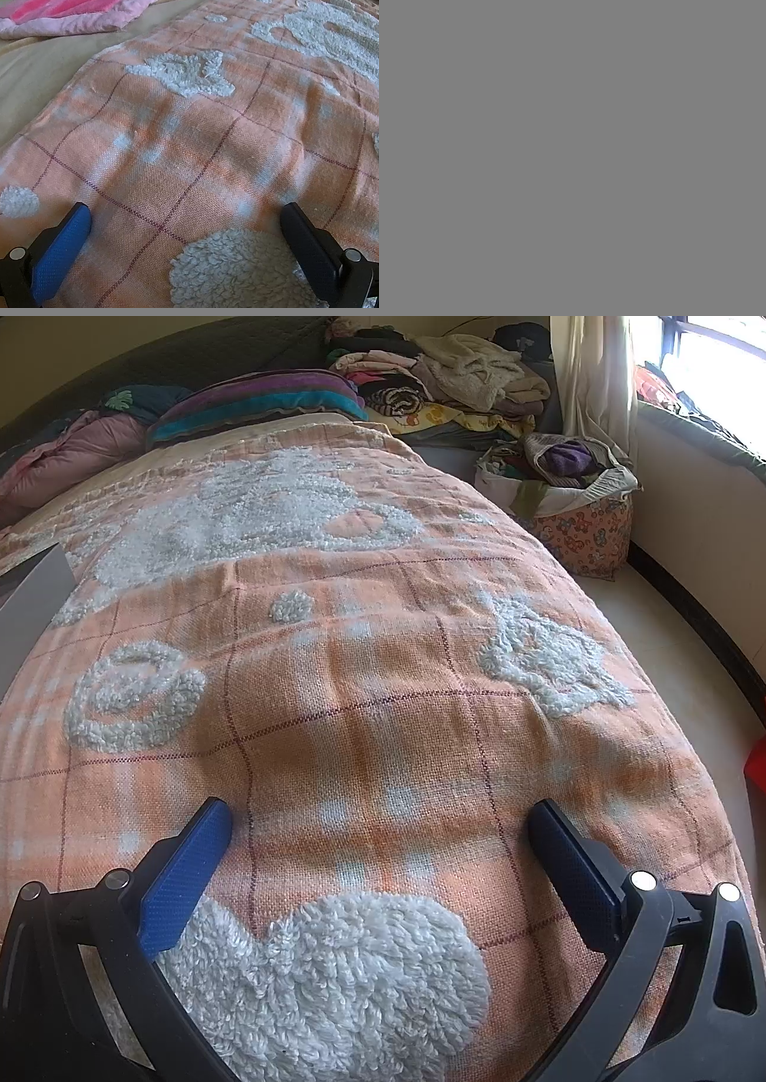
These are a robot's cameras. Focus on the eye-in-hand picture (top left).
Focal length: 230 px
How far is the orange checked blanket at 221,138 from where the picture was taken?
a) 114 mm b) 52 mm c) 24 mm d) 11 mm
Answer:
a) 114 mm
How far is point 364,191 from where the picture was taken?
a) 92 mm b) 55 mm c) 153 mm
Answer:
a) 92 mm
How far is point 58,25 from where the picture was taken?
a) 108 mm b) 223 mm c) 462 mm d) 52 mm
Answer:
b) 223 mm
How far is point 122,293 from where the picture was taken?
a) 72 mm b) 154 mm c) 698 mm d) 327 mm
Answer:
a) 72 mm
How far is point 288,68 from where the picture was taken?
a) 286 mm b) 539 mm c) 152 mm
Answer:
c) 152 mm
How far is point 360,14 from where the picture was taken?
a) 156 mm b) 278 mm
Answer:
b) 278 mm
